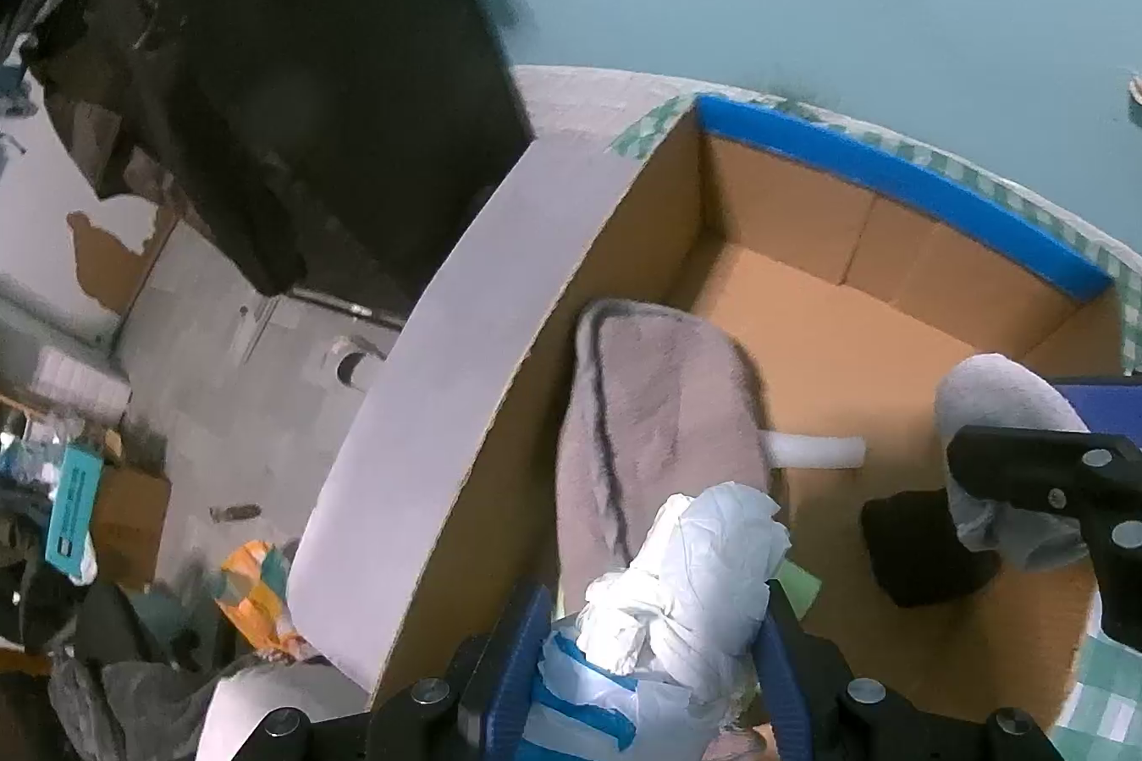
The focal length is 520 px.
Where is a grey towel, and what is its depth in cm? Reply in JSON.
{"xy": [659, 419], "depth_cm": 22.0}
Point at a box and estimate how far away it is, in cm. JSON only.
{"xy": [857, 274], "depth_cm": 27.3}
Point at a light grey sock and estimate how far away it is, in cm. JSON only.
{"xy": [988, 388], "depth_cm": 11.5}
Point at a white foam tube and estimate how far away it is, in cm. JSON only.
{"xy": [786, 449], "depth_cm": 25.3}
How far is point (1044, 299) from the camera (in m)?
0.199
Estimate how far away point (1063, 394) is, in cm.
10.7
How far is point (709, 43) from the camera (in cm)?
61.9
